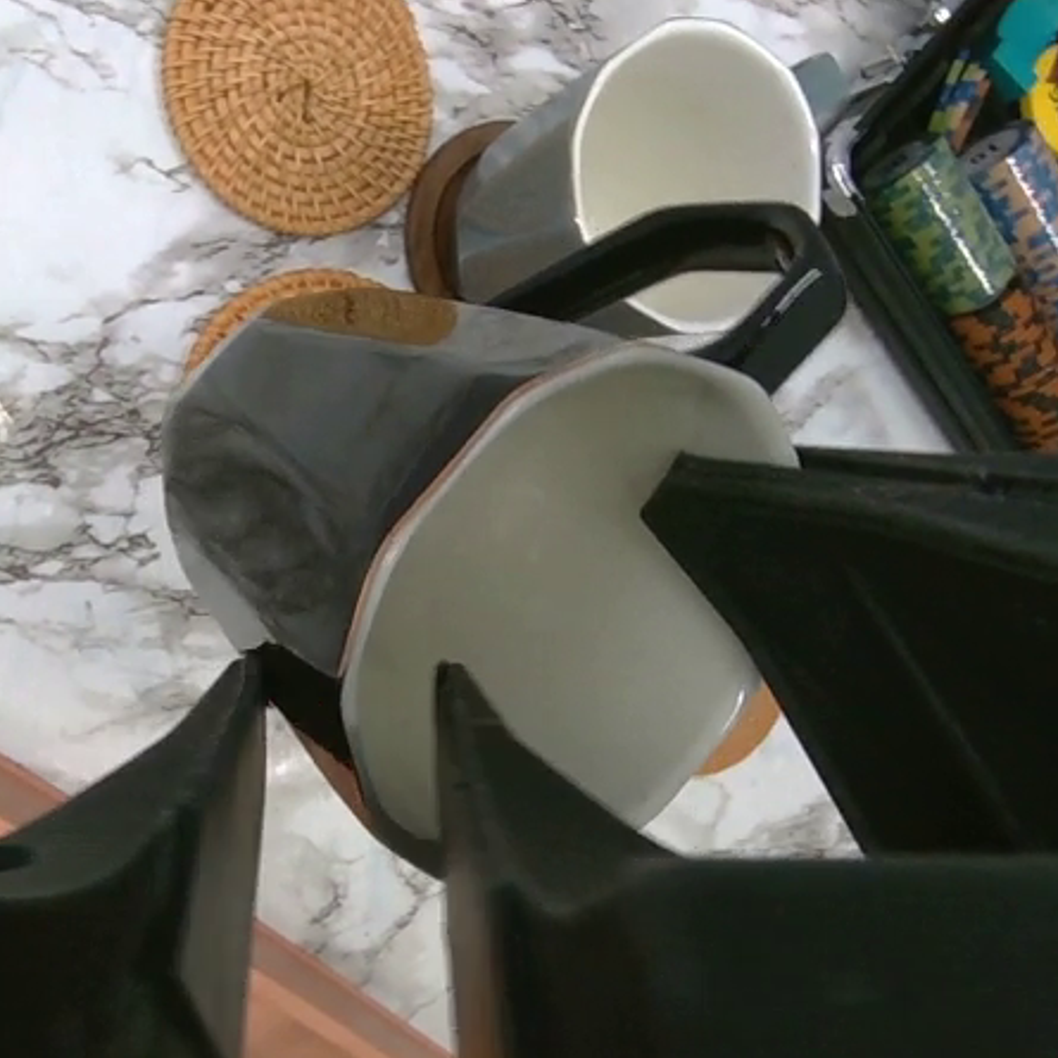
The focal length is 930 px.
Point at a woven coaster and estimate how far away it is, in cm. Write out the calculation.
Location: (298, 89)
Endpoints: (167, 109), (431, 109)
Span in pixels = 431 − 167 = 264 px
Actual span ≈ 9.6 cm
Distance from the camera = focal length × actual span / span in pixels = 930 × 9.6 / 264 = 33.8 cm
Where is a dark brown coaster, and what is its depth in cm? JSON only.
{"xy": [433, 191], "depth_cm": 34.5}
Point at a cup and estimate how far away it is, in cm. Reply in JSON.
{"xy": [693, 115], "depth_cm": 27.3}
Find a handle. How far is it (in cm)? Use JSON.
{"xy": [735, 234], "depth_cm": 15.6}
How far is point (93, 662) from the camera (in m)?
0.332
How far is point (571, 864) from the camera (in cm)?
7.2
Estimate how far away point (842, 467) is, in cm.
14.1
